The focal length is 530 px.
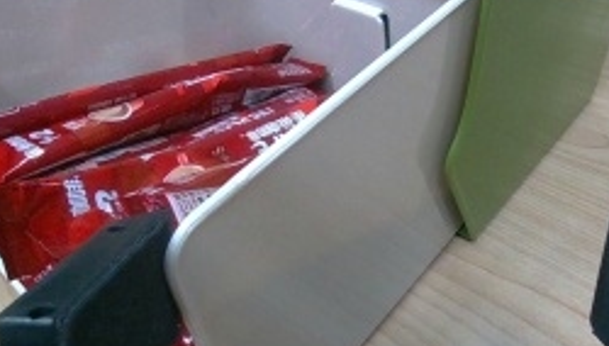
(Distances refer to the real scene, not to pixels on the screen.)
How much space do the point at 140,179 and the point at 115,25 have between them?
0.238 ft

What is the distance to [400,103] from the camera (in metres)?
0.128

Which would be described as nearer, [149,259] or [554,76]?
[149,259]

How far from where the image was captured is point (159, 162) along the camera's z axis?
0.554 ft

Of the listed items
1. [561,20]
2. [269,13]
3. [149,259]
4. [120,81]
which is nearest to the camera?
[149,259]

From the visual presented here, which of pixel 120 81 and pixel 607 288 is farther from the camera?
pixel 120 81

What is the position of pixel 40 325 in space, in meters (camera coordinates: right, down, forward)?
(-0.030, 0.018, 0.061)

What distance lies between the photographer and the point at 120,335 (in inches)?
2.86

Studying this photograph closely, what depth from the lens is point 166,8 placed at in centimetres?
21.9

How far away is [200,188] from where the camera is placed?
166mm

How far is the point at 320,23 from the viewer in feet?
0.718

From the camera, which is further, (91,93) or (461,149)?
(91,93)

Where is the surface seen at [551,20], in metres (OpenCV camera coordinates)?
(0.080, -0.049, 0.170)

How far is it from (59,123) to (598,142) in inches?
9.12

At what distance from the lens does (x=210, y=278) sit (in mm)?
92

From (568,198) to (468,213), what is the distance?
67 millimetres

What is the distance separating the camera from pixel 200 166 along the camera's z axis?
0.171 m

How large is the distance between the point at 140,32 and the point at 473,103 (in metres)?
0.134

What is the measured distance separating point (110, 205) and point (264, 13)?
11.6cm

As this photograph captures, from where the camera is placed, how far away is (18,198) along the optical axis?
15.9 centimetres

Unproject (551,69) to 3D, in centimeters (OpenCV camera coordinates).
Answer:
(9.0, -3.7, 19.1)

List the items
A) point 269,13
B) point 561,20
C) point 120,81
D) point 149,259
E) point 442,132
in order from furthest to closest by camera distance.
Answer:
point 269,13 → point 120,81 → point 561,20 → point 442,132 → point 149,259

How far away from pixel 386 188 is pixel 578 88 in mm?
145
